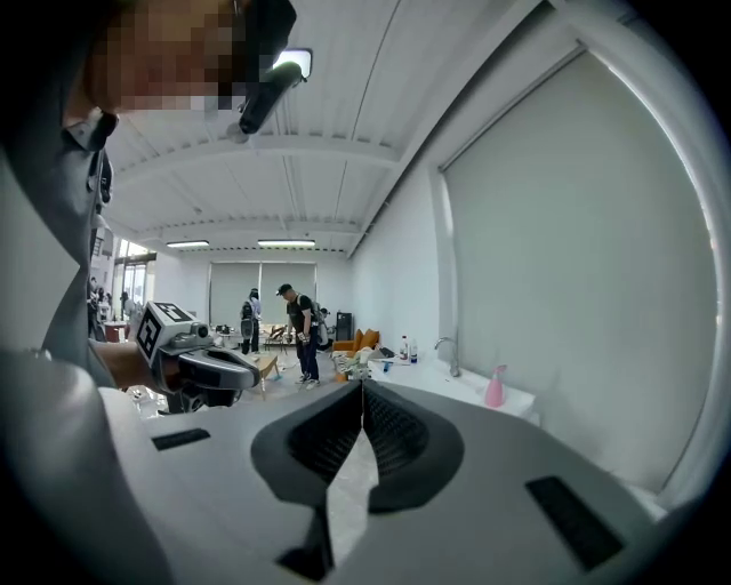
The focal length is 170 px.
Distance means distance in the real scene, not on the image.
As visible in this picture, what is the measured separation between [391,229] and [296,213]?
1.79m

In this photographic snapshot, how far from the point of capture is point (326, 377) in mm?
2742

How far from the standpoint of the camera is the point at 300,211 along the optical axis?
9.187 feet

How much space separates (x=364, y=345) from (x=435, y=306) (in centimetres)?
160.1

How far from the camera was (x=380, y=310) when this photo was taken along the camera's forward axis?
264.3cm

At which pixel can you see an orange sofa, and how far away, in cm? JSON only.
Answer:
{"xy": [363, 339], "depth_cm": 273.8}

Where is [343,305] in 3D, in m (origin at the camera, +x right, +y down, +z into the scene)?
(-0.589, 0.322, 4.596)

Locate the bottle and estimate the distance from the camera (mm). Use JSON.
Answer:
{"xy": [496, 389], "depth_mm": 623}

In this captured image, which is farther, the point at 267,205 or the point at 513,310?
the point at 267,205

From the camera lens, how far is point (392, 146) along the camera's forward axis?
1.49m

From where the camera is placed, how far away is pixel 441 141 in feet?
3.67

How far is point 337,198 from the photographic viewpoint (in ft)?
8.10

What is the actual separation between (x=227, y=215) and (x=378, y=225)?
278.3 cm

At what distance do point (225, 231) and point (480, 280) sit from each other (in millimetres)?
4066

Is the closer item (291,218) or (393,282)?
(393,282)

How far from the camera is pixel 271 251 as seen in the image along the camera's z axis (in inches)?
167.86

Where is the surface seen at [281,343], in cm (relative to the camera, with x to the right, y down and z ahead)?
(-216.8, 129.0, 413.5)

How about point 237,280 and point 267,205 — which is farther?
point 237,280

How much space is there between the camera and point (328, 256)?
455.5 centimetres
